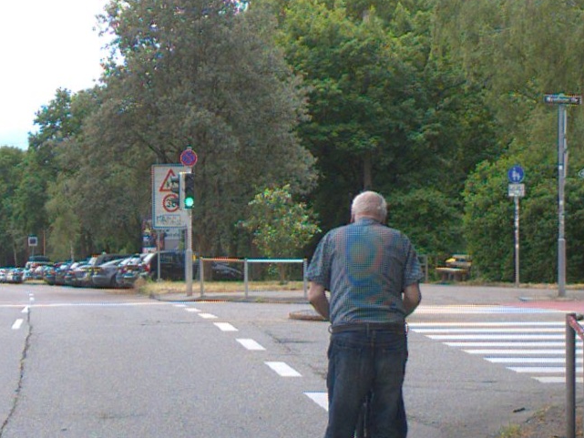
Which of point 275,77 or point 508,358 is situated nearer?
point 508,358

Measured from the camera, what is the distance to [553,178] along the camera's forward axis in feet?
134

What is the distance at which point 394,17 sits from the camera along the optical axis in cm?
6573

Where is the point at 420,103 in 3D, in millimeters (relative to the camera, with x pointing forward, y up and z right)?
(56790, 4234, 4905)

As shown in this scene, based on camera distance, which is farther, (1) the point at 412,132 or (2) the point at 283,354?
(1) the point at 412,132

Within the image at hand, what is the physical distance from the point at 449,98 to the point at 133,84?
47.8 feet

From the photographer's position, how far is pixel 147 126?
48224 millimetres

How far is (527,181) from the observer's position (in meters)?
37.5

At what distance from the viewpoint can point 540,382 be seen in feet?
53.4

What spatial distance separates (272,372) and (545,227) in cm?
2358

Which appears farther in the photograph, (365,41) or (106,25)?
(365,41)

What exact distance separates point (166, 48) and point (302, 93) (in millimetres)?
5892

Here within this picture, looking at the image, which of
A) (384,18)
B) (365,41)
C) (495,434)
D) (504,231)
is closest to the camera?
(495,434)

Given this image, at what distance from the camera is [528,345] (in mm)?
20724

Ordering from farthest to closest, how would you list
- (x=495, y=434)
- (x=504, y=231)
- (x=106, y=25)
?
(x=106, y=25) > (x=504, y=231) > (x=495, y=434)

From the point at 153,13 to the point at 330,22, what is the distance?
9308 mm

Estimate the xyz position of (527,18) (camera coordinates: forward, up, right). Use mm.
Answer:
(38202, 4898, 6026)

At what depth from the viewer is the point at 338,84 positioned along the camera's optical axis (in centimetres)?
5538

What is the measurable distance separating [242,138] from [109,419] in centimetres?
3374

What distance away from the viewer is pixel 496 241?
139 ft

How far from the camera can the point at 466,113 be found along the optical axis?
63.9 m

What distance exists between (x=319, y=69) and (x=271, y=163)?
1040 centimetres

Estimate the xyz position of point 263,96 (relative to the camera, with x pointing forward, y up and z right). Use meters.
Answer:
(46.91, 3.74, -0.90)
